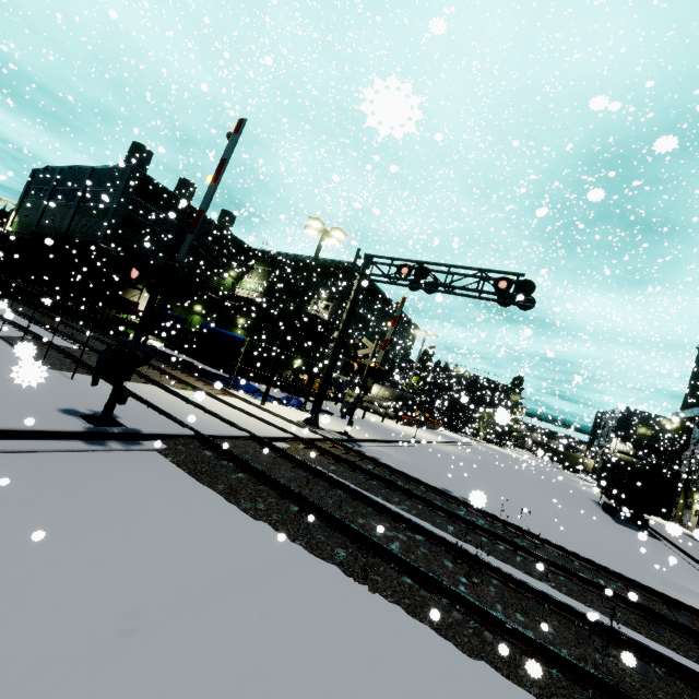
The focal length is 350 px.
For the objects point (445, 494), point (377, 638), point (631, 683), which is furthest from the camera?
point (445, 494)

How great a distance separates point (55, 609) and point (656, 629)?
1058 centimetres

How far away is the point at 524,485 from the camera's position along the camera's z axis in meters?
24.4

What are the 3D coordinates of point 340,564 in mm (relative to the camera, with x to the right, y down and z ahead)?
(-153, 3526, 5742)

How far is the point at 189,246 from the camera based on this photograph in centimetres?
777

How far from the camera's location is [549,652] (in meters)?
4.89

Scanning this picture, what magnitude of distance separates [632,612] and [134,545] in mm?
10286

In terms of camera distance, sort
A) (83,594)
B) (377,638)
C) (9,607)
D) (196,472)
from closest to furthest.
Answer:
(9,607) < (83,594) < (377,638) < (196,472)

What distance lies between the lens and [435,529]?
9117 mm

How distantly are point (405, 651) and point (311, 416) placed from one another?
41.2 ft

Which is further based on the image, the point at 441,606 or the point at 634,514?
the point at 634,514

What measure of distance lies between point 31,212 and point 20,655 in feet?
184

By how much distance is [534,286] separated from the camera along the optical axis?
1288 centimetres

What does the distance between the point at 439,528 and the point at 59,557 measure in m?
8.14

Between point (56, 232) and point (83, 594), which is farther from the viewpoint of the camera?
point (56, 232)

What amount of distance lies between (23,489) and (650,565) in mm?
19349

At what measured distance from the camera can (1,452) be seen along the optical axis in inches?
221

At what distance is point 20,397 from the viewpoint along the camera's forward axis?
298 inches

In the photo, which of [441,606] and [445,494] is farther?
[445,494]

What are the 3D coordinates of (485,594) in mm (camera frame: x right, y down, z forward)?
(2461, 4437, 6324)

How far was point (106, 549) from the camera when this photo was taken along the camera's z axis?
14.0 ft

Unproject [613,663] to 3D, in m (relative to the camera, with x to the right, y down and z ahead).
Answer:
(4.16, 4.96, 5.52)

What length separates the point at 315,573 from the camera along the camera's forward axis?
207 inches
